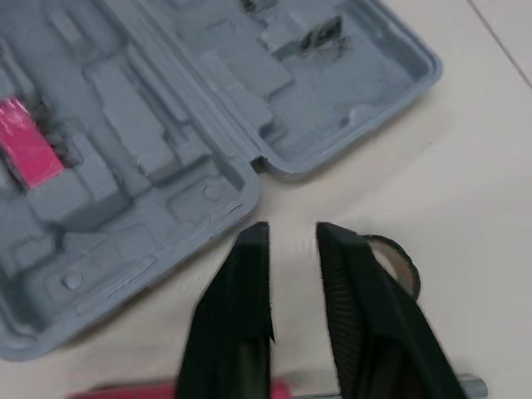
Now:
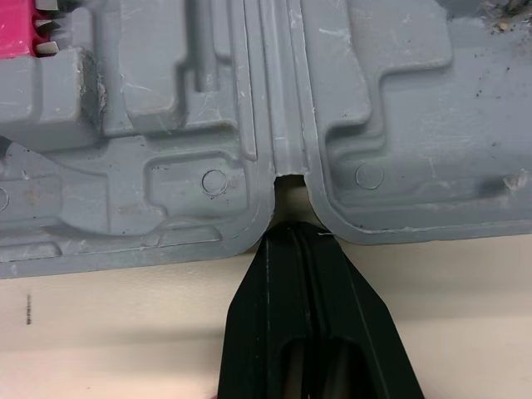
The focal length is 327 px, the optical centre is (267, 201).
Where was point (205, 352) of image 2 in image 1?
[66, 373]
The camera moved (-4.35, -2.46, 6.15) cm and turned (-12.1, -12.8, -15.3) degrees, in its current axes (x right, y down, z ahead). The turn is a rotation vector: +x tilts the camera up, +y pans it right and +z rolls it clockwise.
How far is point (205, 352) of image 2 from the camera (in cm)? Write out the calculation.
Match in image 1: (66, 373)
Lens distortion: small
Corrected for the turn = (66, 373) rotated by (12.1, 12.8, 15.3) degrees = (142, 241)
Parallax in y = 241 - 352 = -111 px
Pixels from centre = 241 - 201 = 40 px
Depth = (focal length · move down - pixels from centre · move ahead) / parallax = (327 · (-2.46) - 40 · 6.15) / (-111) = (-804.42 - 246) / (-111) = -1050.42 / (-111) = 9.5 cm
